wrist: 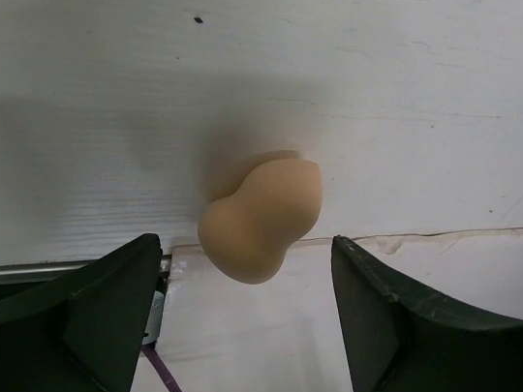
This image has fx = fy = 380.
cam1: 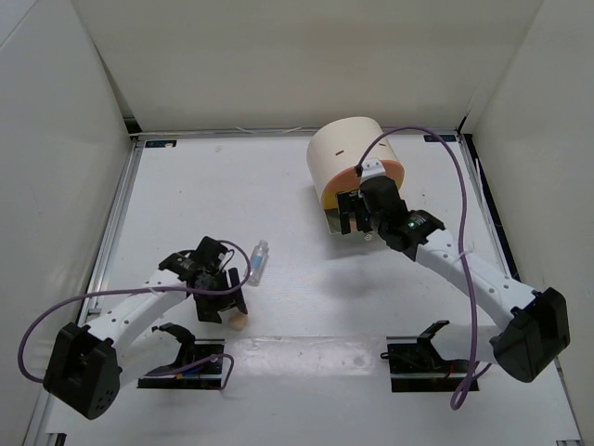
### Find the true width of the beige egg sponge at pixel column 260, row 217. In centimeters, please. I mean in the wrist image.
5.5 centimetres

